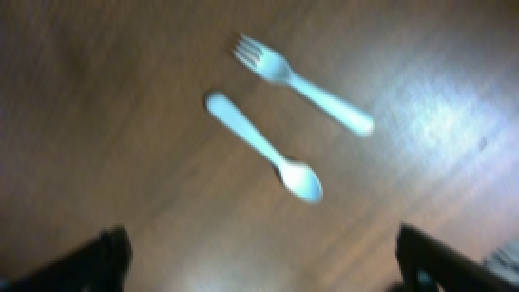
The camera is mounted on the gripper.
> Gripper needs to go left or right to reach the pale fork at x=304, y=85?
right
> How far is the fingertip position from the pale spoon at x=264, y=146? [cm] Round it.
19
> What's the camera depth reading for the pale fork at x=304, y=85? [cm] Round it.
26
